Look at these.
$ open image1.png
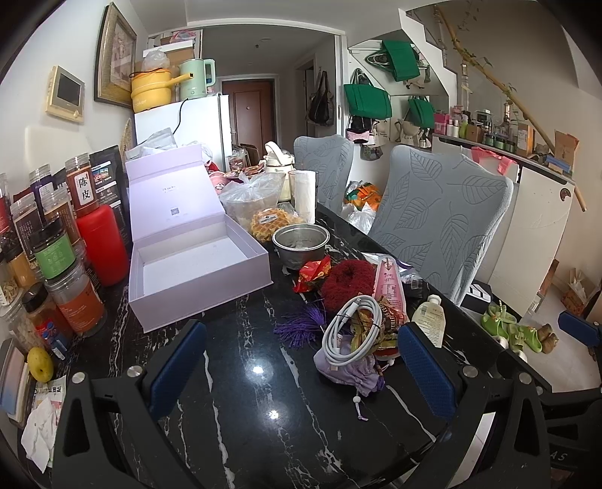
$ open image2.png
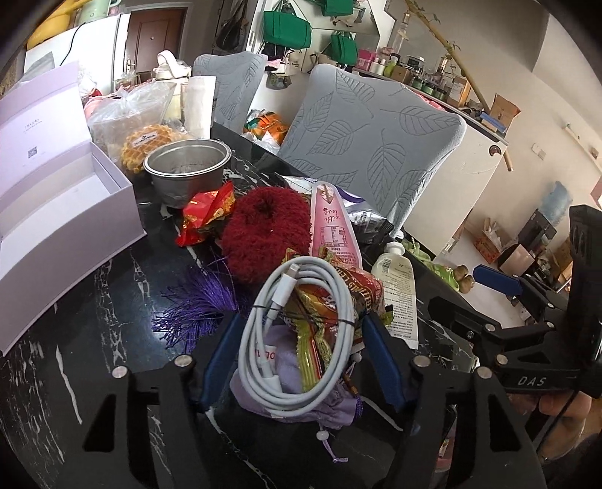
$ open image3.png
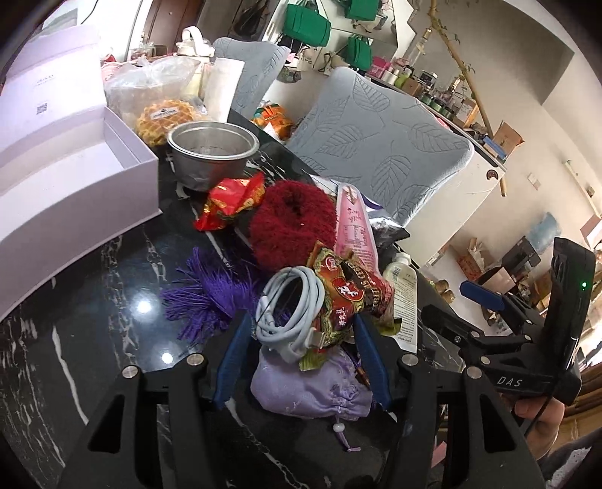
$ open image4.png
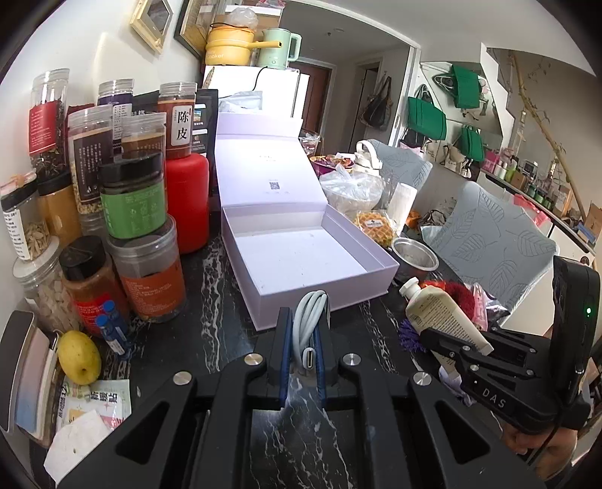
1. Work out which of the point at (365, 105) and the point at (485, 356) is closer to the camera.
The point at (485, 356).
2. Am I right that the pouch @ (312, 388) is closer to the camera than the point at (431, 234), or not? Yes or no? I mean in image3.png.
Yes.
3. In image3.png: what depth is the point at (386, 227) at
Roughly 22 centimetres.
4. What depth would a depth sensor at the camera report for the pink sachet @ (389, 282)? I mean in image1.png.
Roughly 30 centimetres.
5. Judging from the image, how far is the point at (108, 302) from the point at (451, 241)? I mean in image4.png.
Roughly 88 centimetres.
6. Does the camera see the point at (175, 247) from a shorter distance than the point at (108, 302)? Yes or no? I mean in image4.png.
No.
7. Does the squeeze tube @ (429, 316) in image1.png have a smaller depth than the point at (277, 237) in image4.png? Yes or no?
Yes.
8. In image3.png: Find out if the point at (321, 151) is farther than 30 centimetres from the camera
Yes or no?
Yes.
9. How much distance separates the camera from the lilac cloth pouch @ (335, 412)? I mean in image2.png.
Roughly 10 centimetres.
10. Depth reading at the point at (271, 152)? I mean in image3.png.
Roughly 34 centimetres.
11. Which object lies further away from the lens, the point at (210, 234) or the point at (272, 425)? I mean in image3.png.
The point at (210, 234).
